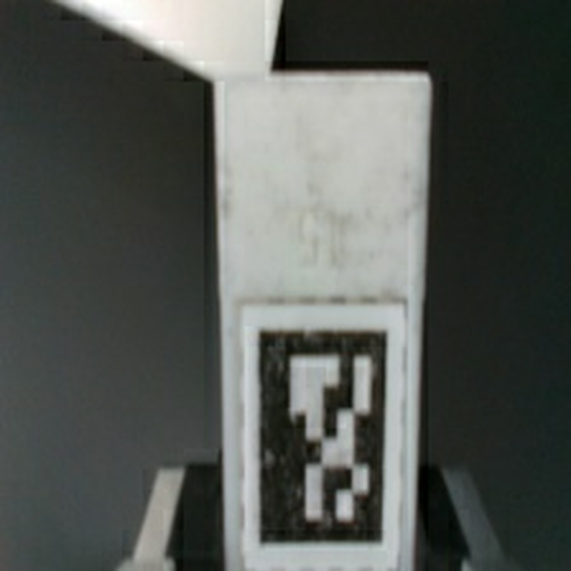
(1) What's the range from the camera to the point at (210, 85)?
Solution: 14.6 cm.
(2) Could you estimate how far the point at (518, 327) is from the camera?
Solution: 17.7 cm.
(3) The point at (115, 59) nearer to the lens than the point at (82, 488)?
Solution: Yes.
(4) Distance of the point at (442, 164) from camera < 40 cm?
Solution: Yes.
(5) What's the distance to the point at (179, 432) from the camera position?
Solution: 16.9 cm.
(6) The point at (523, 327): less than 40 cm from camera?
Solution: Yes.
